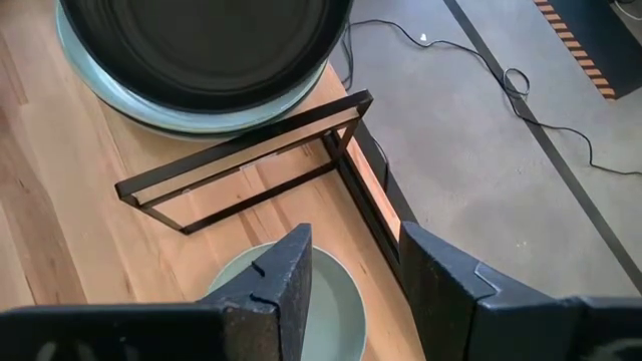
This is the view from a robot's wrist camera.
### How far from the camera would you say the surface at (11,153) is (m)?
Roughly 0.37 m from the viewpoint.

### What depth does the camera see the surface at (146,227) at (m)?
Around 0.38 m.

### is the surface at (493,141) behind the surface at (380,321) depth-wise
yes

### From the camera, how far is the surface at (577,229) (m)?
1.51 m, roughly.

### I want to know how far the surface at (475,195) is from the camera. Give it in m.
I'd say 1.46 m.

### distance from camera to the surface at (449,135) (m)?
Depth: 1.53 m.

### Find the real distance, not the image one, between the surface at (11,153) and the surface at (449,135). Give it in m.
The distance is about 1.50 m.

